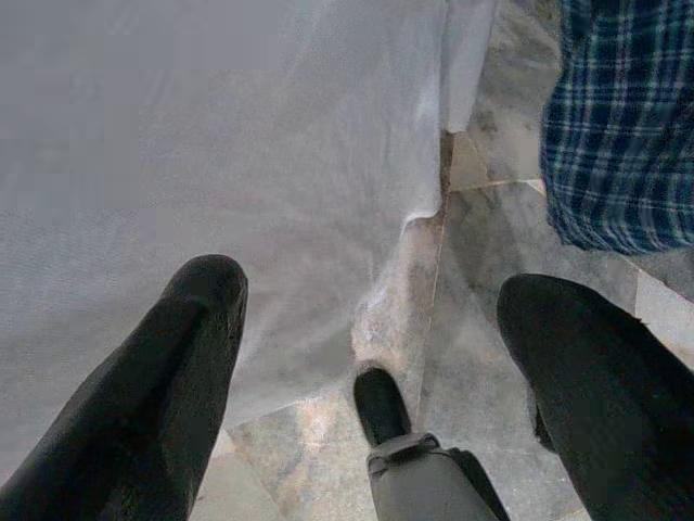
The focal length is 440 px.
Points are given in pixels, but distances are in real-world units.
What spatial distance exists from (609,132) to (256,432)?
1.865 ft

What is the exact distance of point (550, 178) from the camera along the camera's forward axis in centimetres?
30.1

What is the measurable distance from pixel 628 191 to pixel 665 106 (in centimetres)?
4.7

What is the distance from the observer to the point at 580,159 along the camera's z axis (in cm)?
27.5

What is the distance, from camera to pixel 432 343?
2.111 ft

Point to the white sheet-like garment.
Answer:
[217, 163]

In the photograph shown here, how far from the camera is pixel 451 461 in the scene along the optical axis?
34.6 centimetres

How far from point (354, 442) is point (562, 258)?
410 mm

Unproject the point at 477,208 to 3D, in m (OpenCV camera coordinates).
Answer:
(0.193, -0.077, 0.663)

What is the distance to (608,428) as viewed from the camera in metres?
0.07

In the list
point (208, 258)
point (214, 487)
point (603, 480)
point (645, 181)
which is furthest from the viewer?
point (214, 487)

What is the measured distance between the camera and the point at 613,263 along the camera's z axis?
0.66 meters

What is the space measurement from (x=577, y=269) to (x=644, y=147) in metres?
0.46

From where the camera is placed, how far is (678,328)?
2.139 ft

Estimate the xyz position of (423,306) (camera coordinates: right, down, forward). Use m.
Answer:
(0.108, 0.068, 0.648)

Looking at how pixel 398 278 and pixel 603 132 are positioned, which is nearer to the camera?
pixel 603 132

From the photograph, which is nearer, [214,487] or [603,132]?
[603,132]

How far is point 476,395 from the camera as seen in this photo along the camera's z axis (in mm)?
637
